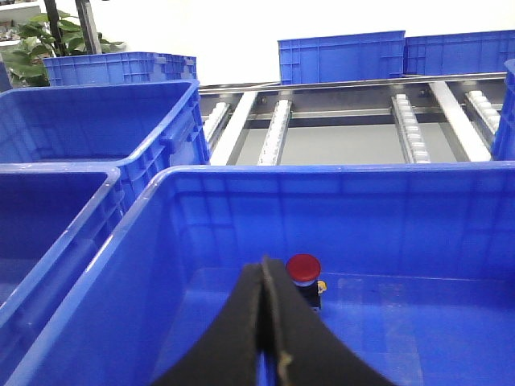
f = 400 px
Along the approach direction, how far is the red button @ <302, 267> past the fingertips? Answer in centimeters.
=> 27.6
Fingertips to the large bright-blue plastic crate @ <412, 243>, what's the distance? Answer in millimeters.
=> 397
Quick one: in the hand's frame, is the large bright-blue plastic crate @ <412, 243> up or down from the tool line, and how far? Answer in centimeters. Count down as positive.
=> 15.9
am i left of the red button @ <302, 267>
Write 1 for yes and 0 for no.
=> 1
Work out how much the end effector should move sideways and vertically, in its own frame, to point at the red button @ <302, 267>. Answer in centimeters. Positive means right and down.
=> 4.7, 16.7
